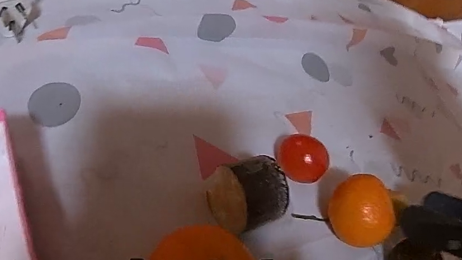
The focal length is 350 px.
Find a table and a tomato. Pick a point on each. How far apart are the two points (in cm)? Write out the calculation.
Table: pixel (146, 100), depth ≈ 19.5 cm
Tomato: pixel (304, 157), depth ≈ 18.5 cm
Offset across the image ≈ 9.5 cm
Depth offset = 19.5 - 18.5 = 1.0 cm
Straight-line distance = sqrt(offset across the image^2 + depth offset^2) = sqrt(9.5^2 + 1.0^2) = 9.6 cm
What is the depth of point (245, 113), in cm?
21.7
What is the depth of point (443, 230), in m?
0.141
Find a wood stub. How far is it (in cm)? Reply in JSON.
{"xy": [248, 192], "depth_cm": 14.3}
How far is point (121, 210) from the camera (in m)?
0.153
